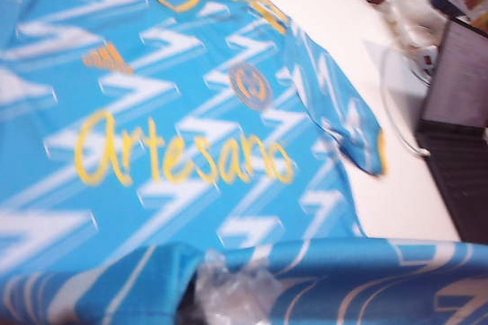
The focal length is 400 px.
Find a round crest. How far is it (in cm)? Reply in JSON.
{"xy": [248, 84], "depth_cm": 53.9}
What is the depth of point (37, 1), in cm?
39.6
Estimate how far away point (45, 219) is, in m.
0.321
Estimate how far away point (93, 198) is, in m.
0.350
